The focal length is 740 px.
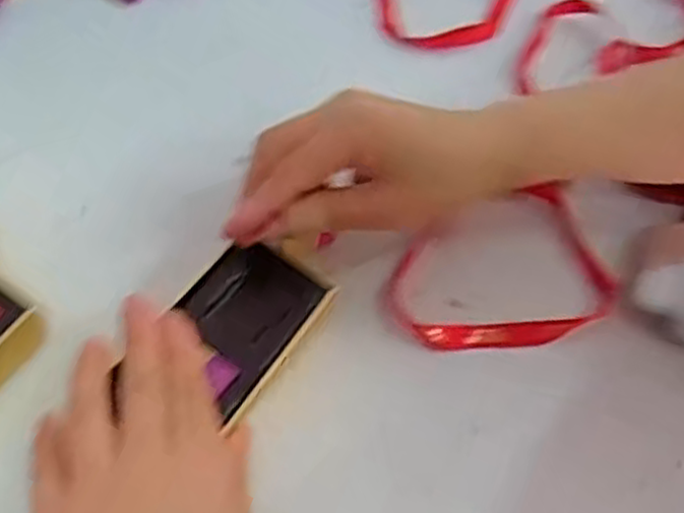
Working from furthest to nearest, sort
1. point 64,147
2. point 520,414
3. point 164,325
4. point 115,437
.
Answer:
point 64,147, point 520,414, point 164,325, point 115,437

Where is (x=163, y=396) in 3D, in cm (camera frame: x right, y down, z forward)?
(-7.5, 5.9, 30.4)

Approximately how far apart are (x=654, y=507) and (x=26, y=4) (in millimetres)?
462

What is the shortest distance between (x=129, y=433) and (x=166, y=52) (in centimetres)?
28.0

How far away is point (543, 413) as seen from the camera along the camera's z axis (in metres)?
0.36

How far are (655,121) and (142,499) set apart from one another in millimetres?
290

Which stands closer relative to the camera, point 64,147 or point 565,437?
point 565,437

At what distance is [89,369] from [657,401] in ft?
0.87

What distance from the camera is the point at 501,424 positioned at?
0.36 meters

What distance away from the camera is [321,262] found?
397 millimetres

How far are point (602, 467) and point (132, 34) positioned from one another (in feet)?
1.23

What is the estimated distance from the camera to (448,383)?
368mm

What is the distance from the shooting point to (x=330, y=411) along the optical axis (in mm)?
351

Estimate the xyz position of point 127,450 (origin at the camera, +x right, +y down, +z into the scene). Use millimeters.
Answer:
(-84, 76, 282)

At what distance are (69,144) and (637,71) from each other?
30.7cm

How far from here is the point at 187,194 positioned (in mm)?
408

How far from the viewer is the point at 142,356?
1.037ft

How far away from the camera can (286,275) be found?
0.35 meters

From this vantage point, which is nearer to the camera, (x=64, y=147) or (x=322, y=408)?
(x=322, y=408)

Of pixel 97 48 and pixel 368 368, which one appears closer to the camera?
pixel 368 368

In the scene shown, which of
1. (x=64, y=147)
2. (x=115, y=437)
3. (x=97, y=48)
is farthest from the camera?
(x=97, y=48)

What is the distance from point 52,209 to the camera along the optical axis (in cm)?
39.1

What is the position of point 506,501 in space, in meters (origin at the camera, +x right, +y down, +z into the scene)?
(0.073, 0.111, 0.342)
